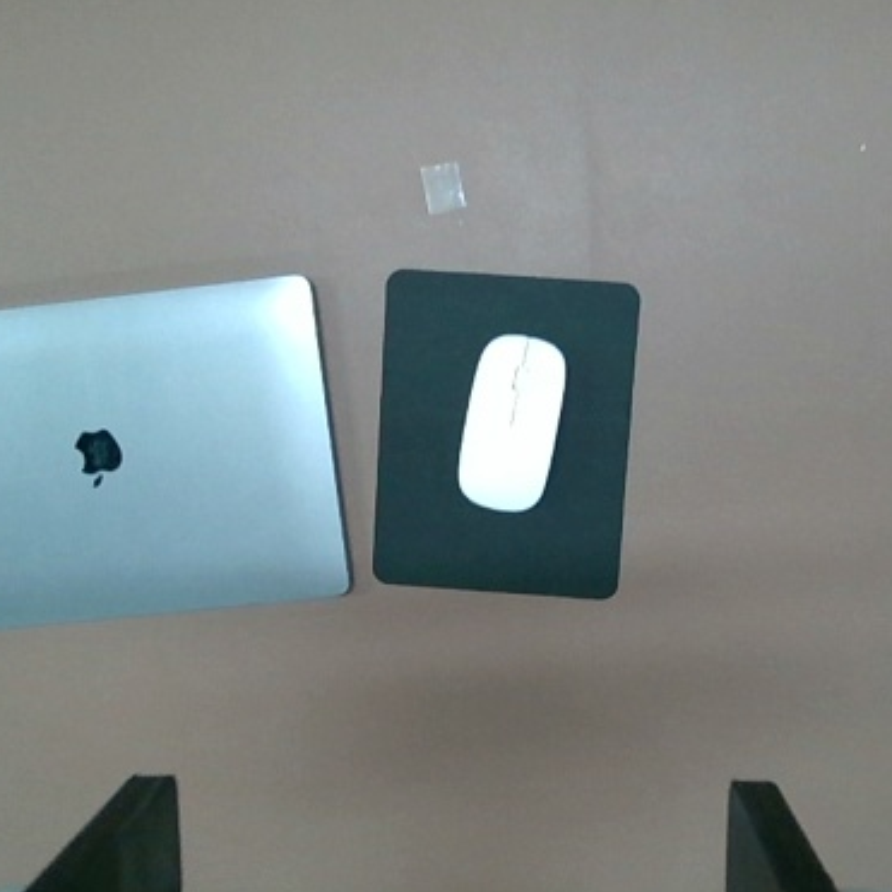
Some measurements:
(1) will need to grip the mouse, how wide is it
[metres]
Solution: Best guess: 0.057 meters.
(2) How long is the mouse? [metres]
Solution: I make the mouse about 0.114 meters.
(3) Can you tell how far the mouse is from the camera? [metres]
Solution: Roughly 0.600 meters.
